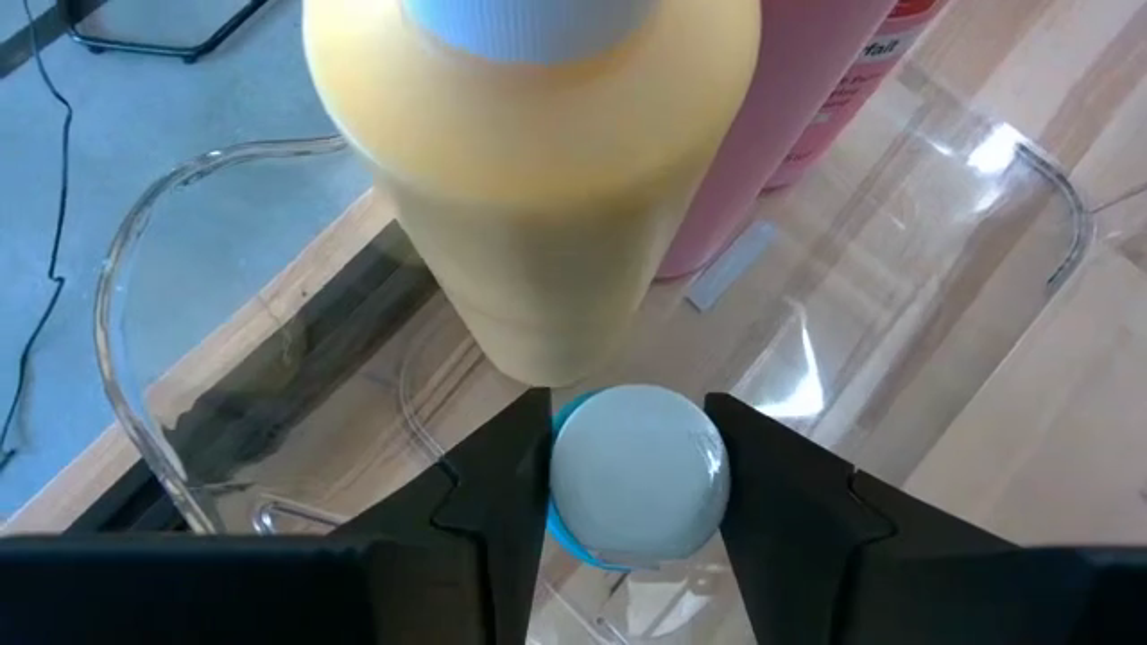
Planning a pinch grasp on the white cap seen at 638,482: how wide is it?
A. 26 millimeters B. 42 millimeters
A. 26 millimeters
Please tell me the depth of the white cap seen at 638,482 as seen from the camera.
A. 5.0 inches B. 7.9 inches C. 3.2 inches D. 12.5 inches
C. 3.2 inches
